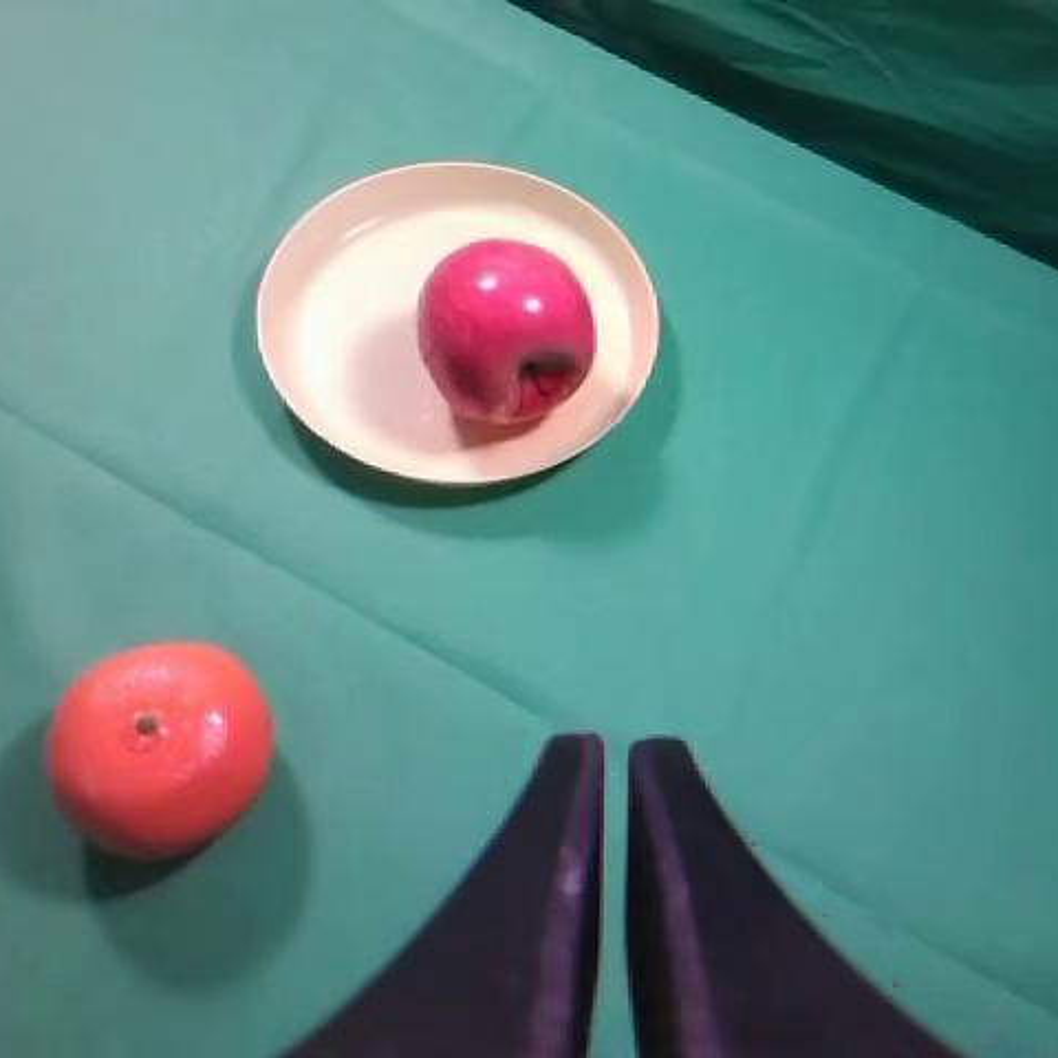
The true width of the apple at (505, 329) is 0.073 m.
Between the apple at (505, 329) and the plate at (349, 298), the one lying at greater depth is the plate.
